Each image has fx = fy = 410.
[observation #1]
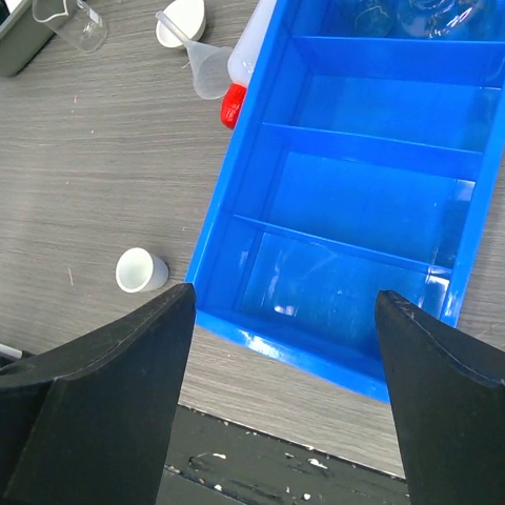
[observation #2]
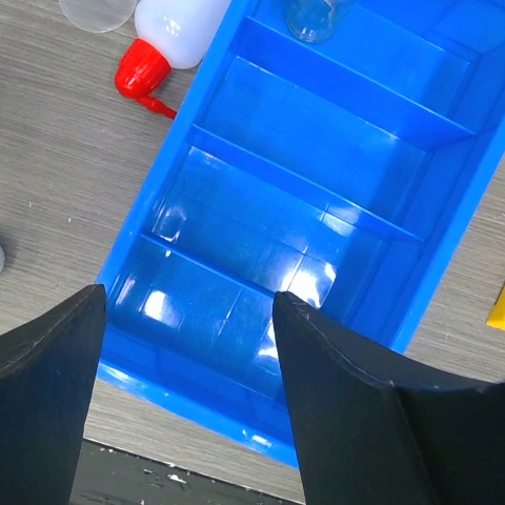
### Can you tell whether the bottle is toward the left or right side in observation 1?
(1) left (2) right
2

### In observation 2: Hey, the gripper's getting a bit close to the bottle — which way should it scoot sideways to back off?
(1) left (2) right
2

